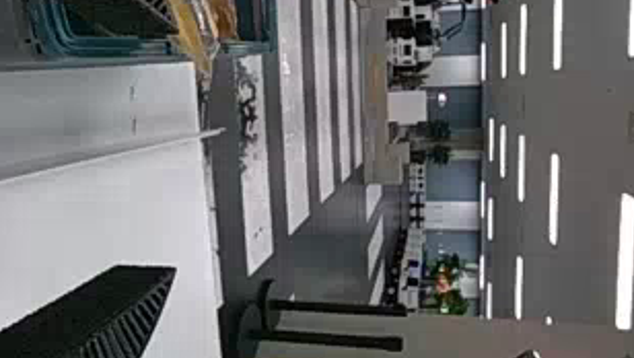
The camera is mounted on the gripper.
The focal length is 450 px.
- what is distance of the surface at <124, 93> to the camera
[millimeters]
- 488 millimeters
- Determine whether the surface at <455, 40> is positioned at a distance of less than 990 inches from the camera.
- yes
